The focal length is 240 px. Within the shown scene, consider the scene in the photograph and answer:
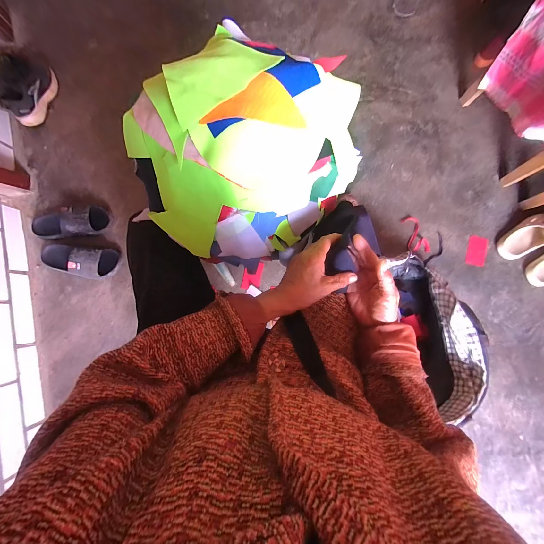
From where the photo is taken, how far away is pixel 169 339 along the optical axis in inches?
11.47

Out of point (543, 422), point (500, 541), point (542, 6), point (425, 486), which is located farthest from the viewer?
point (543, 422)

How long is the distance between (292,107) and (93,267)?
2.668 ft

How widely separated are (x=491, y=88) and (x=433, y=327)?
79.7cm

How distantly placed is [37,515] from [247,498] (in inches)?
4.45

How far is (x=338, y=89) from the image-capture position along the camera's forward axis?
308 mm

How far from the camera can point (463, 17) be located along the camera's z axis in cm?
97.2

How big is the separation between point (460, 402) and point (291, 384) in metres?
0.60

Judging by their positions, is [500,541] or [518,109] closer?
[500,541]

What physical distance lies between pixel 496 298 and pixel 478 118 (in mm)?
659

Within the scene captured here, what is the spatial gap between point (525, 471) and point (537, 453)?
6.7 centimetres

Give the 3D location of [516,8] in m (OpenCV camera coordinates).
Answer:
(0.917, -0.988, 0.908)

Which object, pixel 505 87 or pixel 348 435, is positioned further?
pixel 505 87

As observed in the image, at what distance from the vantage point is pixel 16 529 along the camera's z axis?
12.2 centimetres

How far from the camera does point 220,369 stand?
0.34 m

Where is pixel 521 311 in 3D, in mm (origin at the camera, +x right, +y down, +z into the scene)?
(831, 132, 805)

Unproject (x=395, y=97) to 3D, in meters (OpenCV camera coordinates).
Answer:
(0.473, -0.670, 0.928)

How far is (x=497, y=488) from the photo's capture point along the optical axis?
28.65 inches

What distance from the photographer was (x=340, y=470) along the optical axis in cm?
18.5

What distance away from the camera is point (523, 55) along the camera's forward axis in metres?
0.69

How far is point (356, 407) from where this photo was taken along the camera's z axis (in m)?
0.31

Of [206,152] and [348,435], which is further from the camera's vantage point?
[206,152]

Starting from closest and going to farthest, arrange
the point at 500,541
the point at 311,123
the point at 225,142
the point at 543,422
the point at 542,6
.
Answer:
1. the point at 500,541
2. the point at 225,142
3. the point at 311,123
4. the point at 542,6
5. the point at 543,422
